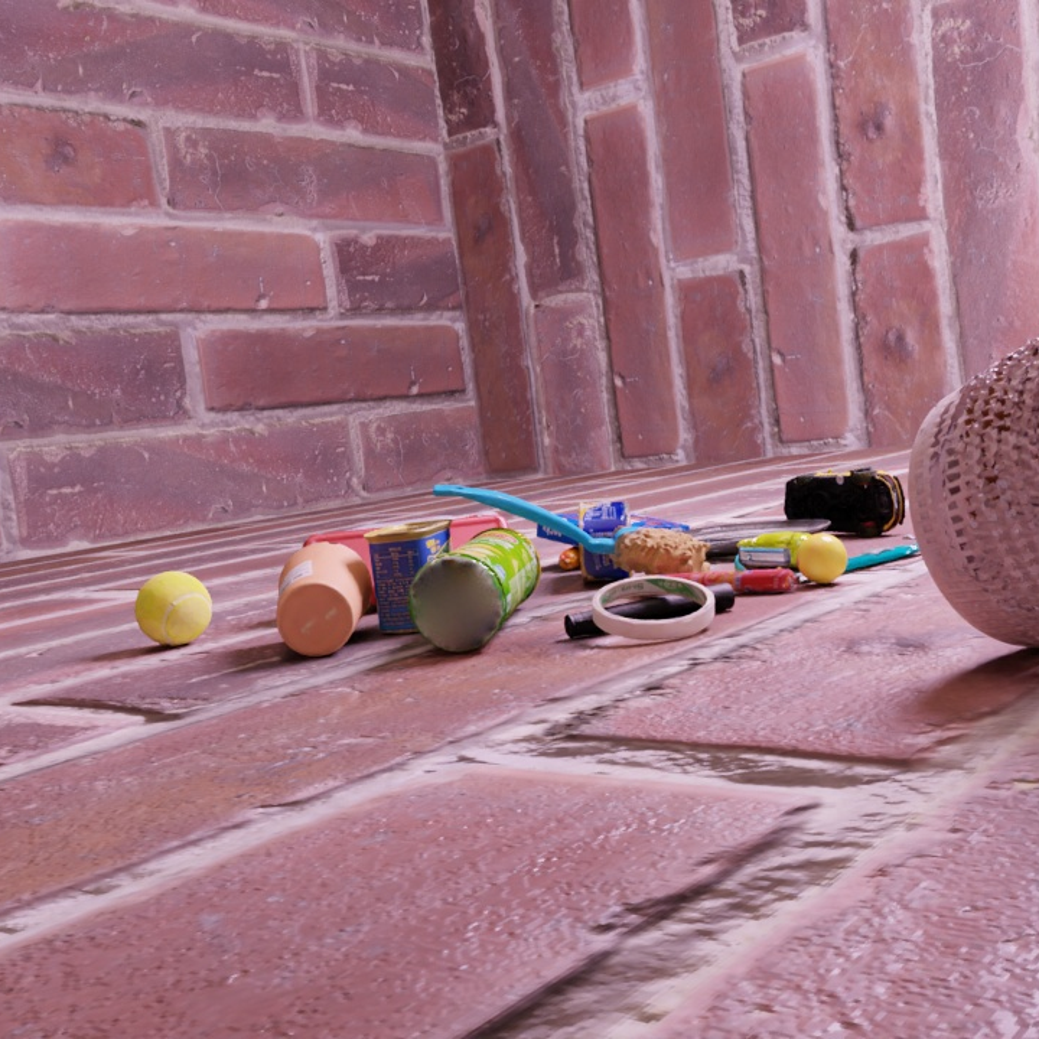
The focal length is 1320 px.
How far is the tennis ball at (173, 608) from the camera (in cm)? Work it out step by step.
Edge pixels: (134, 608), (212, 608)
Real size across the line of sight ≈ 6.8 cm
Apparent size = 212 - 134 = 78 px
Depth = focal length · real size / apparent size = 1320 · 6.8 / 78 = 115.1 cm
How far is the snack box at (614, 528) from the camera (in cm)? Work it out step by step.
Edge pixels: (538, 537), (672, 521)
Real size across the line of sight ≈ 14.8 cm
Apparent size = √((672 - 538)² + (537 - 521)²) = 135 px
Depth = focal length · real size / apparent size = 1320 · 14.8 / 135 = 144.7 cm
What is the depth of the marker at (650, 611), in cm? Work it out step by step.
Edge pixels: (563, 627), (736, 593)
Real size across the line of sight ≈ 12.8 cm
Apparent size = √((736 - 563)² + (627 - 593)²) = 176 px
Depth = focal length · real size / apparent size = 1320 · 12.8 / 176 = 96.0 cm
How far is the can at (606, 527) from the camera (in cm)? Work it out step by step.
Edge pixels: (601, 502), (608, 581)
Real size across the line of sight ≈ 7.6 cm
Apparent size = √((608 - 601)² + (581 - 502)²) = 79 px
Depth = focal length · real size / apparent size = 1320 · 7.6 / 79 = 127.0 cm
